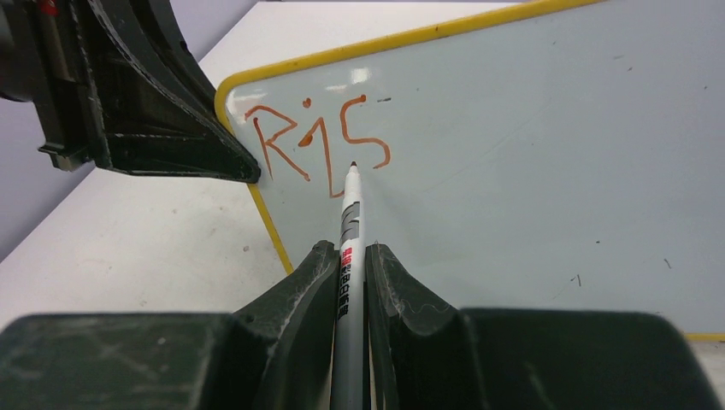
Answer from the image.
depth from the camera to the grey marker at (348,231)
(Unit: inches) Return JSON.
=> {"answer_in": 5.8}
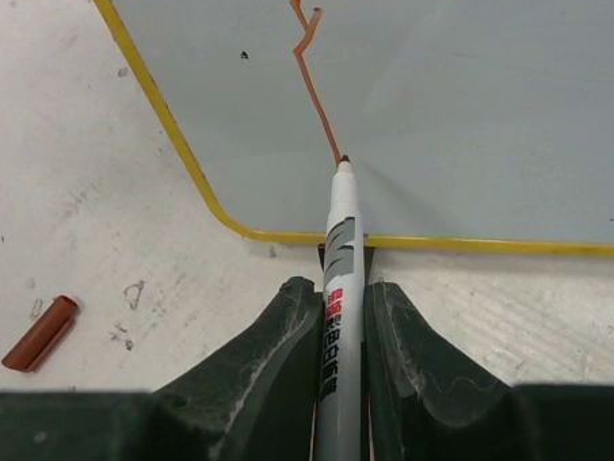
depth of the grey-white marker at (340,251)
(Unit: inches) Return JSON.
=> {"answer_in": 5.9}
